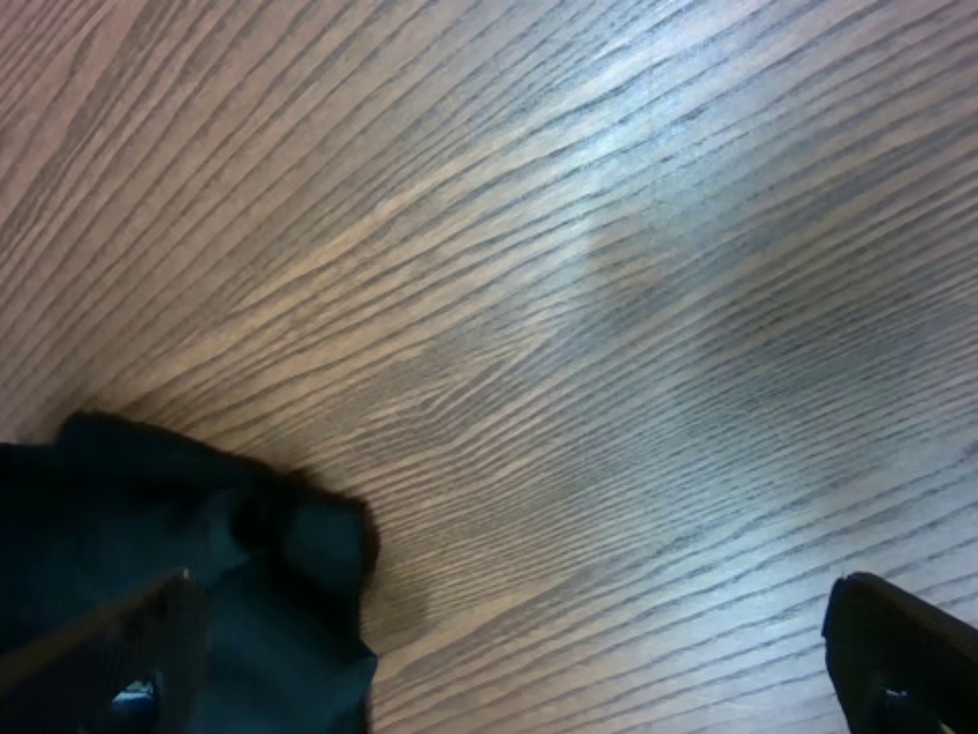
Is the black cloth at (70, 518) positioned to the left or right of the gripper in this frame?
=> left
How far ahead of the fingertips, in the direction they point, is the black cloth in m?
=> 0.164 metres
